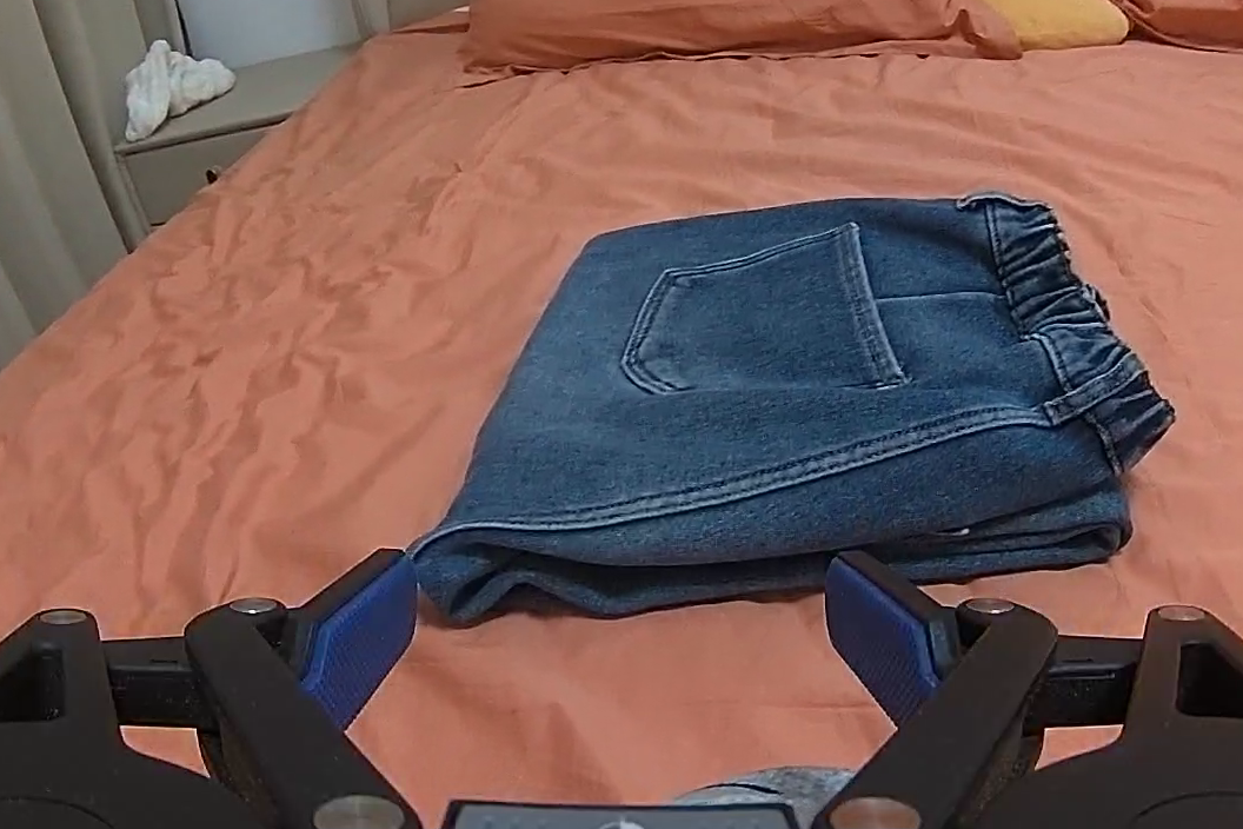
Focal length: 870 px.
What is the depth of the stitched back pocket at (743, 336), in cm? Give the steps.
Physical span ≈ 13.1 cm
Edges: (623, 368), (876, 302)
Apparent span = √((876 - 623)² + (368 - 302)²) = 261 px
Depth = focal length × physical span / apparent span = 870 × 13.1 / 261 = 43.7 cm
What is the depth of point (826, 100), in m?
0.83
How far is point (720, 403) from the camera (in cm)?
38.2
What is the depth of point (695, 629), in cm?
36.2
